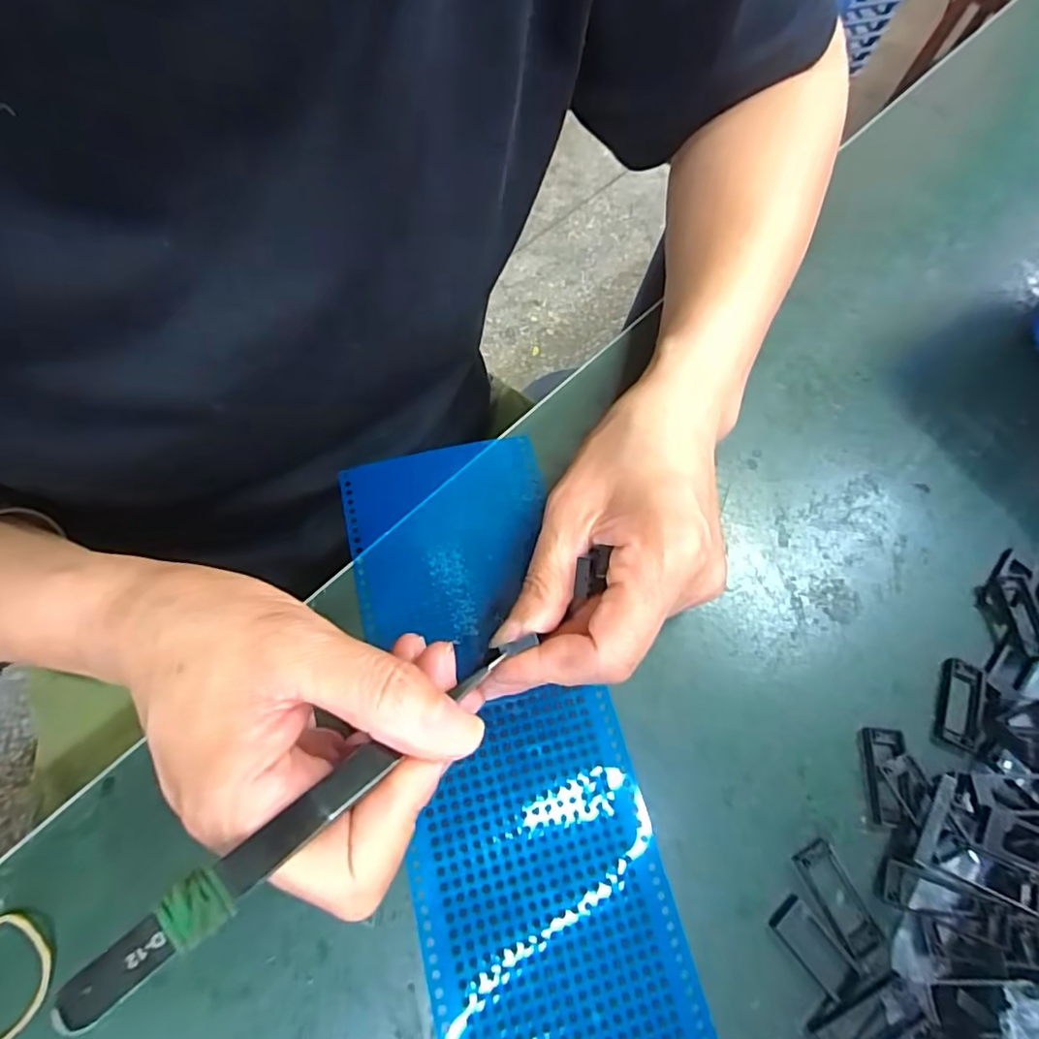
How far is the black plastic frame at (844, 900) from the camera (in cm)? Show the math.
Opposite edges: (805, 845), (870, 953)
True span across the view ~ 4.6 cm
Apparent span = sqrt((870 - 805)**2 + (953 - 845)**2) = 126 px
Focal length ~ 590 px
Depth = focal length * true span / apparent span = 590 * 4.6 / 126 = 21.5 cm
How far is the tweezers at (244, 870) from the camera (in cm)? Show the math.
Opposite edges: (56, 1029), (381, 745)
True span across the view ~ 11.2 cm
Apparent span = sqrt((381 - 56)**2 + (1029 - 745)**2) = 432 px
Depth = focal length * true span / apparent span = 590 * 11.2 / 432 = 15.3 cm
